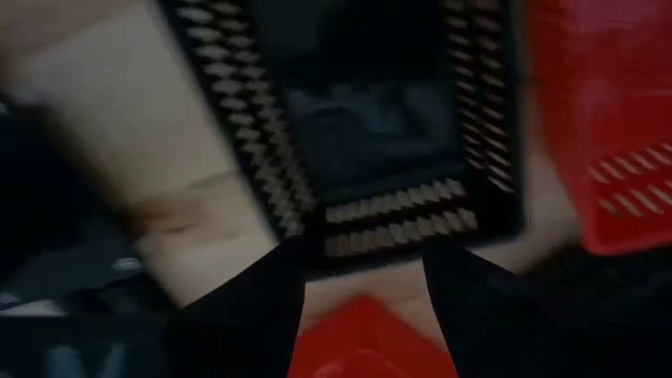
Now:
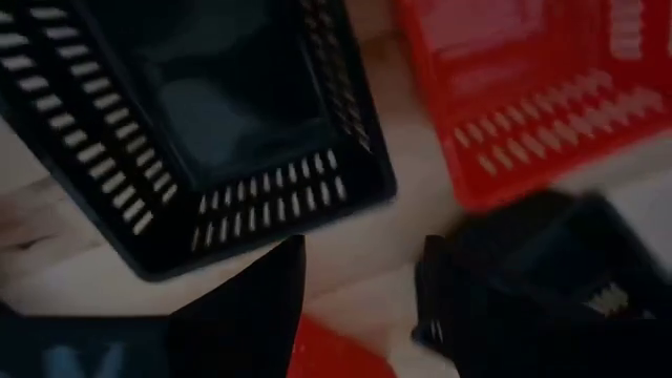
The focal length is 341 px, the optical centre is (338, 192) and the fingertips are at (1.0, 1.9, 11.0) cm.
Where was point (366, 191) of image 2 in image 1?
[499, 227]
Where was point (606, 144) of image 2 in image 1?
out of view
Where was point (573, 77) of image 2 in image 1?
out of view
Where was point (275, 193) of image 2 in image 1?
[399, 215]
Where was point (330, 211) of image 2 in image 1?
[455, 236]
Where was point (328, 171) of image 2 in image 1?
[454, 201]
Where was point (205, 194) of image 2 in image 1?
[331, 206]
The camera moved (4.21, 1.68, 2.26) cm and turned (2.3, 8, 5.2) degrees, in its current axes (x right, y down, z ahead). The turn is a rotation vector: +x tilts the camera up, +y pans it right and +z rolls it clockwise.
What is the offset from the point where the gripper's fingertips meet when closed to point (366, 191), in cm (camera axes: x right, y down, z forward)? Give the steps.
Match in image 1: (499, 227)
Lens distortion: small
Without the rotation = (499, 227) rotated by (-2.3, -8, -5.2) degrees = (448, 227)
Parallax in x = 448 - 366 = 82 px
Pixels from centre = 448 - 338 = 110 px
Depth = (focal length * move right - pixels from centre * move ahead) / parallax = (341 * 4.21 - 110 * 2.26) / 82 = (1435.61 - 248.6) / 82 = 1187.01 / 82 = 14.5 cm
Right of the camera = (x - centre x) * depth / focal length = (366 - 338) * 14.5 / 341 = 1.2 cm
Down from the camera = (y - centre y) * depth / focal length = (191 - 192) * 14.5 / 341 = 0.0 cm
From the fingertips = (right, down, depth) - fingertips = (1.2, 0.0, 14.5) - (1.0, 1.9, 11.0) = (0.2, -1.9, 3.5) cm
Between the fingers? no
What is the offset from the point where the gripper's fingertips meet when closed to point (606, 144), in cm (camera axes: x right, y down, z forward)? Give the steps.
Match in image 1: out of view, so can't triangulate
Depth by eye ~ 14.3 cm
Right of the camera ~ 11.4 cm
Down from the camera ~ -2.0 cm
From the fingertips = (right, down, depth) - fingertips = (11.4, -2.0, 14.3) - (1.0, 1.9, 11.0) = (10.4, -3.9, 3.3) cm
Between the fingers? no
